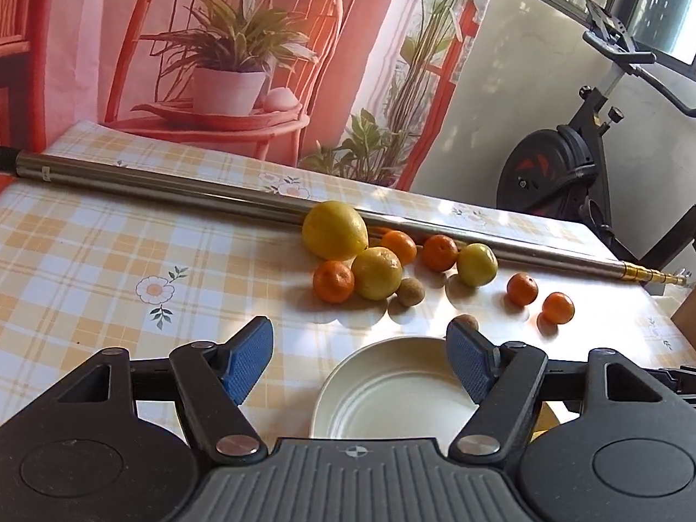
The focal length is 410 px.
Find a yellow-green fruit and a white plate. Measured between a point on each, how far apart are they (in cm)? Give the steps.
Yellow-green fruit: at (333, 229), depth: about 36.9 cm
White plate: at (397, 387), depth: about 28.2 cm
Difference across the image: about 12.6 cm
Depth difference = 36.9 - 28.2 = 8.7 cm
Distance = sqrt(difference across the image^2 + depth difference^2) = sqrt(12.6^2 + 8.7^2) = 15.3 cm
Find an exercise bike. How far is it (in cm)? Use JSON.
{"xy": [555, 175], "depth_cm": 130.3}
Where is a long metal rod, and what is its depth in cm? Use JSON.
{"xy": [41, 168], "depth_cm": 33.0}
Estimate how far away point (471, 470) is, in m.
0.054
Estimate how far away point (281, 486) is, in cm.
5.1
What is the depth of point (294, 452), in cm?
5.9
